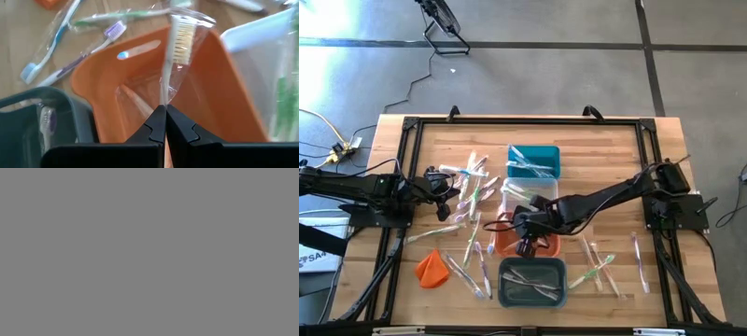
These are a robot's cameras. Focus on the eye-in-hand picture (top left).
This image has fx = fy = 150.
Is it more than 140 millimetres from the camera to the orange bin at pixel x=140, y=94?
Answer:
yes
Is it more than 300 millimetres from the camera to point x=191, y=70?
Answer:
no
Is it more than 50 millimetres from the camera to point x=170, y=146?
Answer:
yes
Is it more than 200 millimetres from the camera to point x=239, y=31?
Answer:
no
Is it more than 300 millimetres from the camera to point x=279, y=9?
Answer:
no
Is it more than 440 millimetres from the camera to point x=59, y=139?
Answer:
no
